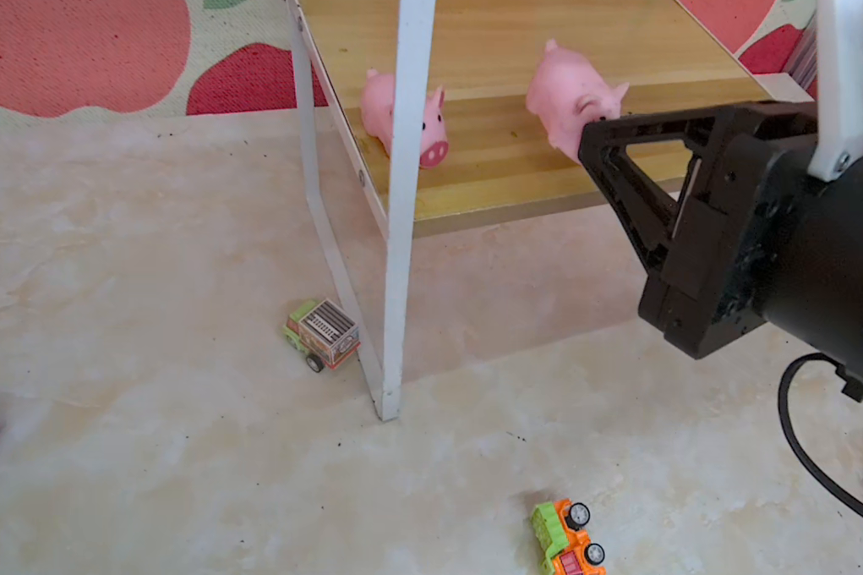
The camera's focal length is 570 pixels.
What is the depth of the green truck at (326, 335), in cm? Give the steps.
Actual size ~ 4.7 cm
Opposite edges: (298, 307), (347, 357)
Size in pixels = sqrt((347 - 298)**2 + (357 - 307)**2) = 70 px
Distance = focal length * actual size / size in pixels = 570 * 4.7 / 70 = 38.3 cm
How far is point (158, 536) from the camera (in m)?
0.311
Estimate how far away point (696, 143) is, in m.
0.189
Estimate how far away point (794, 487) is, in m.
0.414
